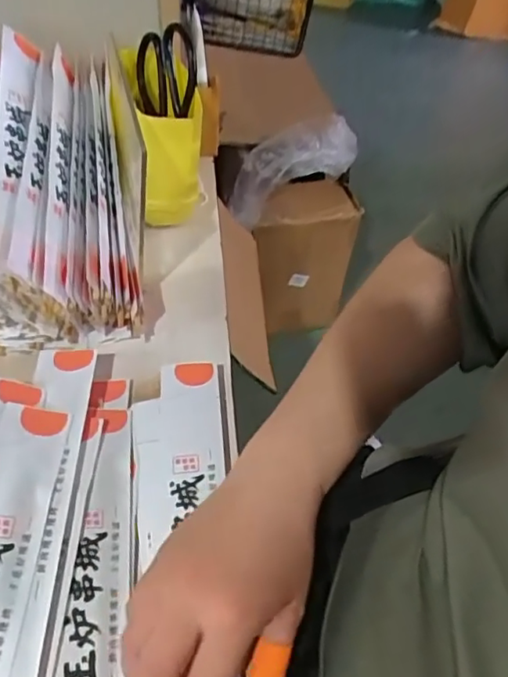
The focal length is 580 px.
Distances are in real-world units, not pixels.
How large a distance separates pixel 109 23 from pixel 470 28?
184.5cm

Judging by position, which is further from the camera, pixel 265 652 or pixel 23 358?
pixel 23 358

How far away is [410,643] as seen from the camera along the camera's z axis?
290mm

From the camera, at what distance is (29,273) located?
410 mm

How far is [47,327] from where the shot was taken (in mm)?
455

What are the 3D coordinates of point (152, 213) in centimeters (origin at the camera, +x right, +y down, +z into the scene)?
(-9.6, -11.8, 54.4)

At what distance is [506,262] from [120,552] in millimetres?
296

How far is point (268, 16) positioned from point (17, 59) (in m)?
0.300

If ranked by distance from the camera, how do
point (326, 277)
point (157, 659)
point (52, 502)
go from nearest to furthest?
point (157, 659), point (52, 502), point (326, 277)

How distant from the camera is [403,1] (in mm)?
2268

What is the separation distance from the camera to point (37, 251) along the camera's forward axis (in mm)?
419

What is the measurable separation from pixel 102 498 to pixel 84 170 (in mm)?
286

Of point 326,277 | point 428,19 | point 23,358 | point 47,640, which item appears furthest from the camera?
point 428,19

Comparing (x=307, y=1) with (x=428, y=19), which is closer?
(x=307, y=1)

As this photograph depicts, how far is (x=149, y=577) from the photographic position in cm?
31.6

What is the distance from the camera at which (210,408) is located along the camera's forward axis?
429 millimetres

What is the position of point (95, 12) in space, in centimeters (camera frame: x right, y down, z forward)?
(-16.5, -33.9, 60.2)

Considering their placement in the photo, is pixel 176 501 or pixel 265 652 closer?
pixel 265 652

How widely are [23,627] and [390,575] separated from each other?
0.206 meters

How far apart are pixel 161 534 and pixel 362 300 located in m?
0.203

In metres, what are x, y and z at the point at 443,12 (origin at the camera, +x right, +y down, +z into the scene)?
(0.695, -1.197, 2.120)

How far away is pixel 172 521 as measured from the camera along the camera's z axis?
1.246 ft

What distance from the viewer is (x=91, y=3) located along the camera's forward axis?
0.574 metres
